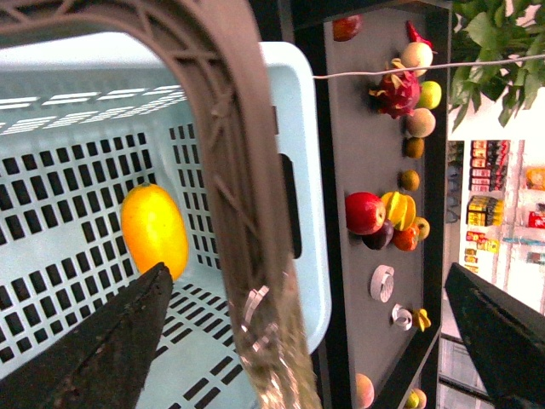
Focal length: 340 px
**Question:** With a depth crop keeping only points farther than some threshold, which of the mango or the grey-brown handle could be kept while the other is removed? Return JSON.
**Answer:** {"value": "the mango"}

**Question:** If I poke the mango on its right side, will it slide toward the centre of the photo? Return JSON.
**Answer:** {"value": "no"}

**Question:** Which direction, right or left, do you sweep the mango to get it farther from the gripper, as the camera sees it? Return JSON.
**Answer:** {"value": "left"}

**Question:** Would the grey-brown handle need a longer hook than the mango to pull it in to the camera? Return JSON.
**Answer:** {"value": "no"}

